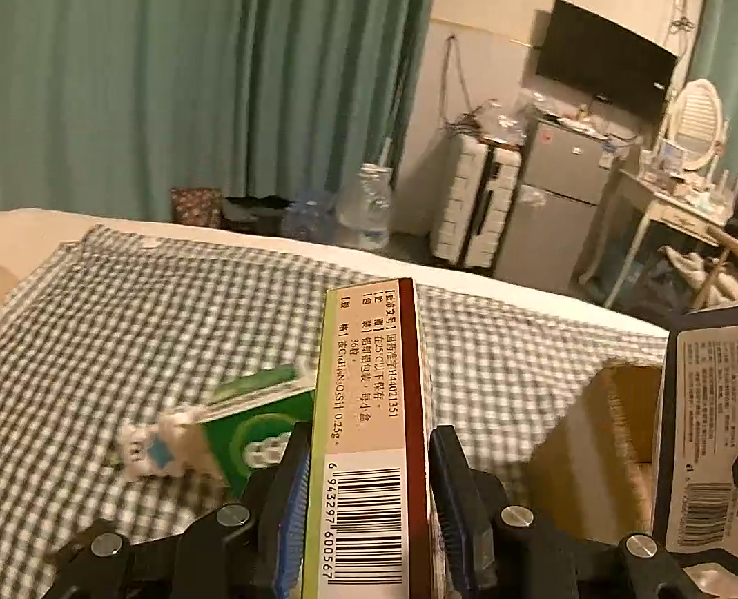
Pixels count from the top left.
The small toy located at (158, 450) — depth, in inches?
12.6 inches.
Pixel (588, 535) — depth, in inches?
9.8 inches.
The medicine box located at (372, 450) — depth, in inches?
4.0 inches.
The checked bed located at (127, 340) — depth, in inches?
18.4 inches.
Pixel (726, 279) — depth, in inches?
48.1 inches.
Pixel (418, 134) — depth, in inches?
80.3 inches.
